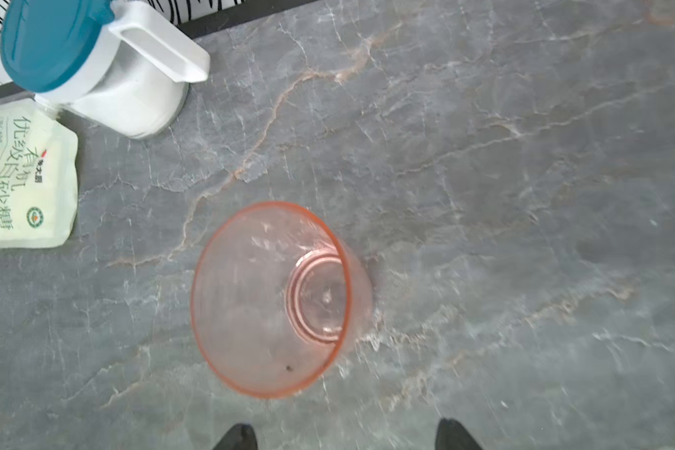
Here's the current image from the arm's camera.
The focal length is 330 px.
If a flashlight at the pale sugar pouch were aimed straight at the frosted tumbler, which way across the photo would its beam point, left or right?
Right
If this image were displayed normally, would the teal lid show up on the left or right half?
Left
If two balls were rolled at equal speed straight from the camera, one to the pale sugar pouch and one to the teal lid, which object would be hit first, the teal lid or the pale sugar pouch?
The teal lid
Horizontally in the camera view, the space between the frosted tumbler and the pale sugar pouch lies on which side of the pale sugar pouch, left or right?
Right
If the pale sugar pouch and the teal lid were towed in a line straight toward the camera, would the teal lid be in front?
Yes
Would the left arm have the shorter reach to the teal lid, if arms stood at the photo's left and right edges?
Yes
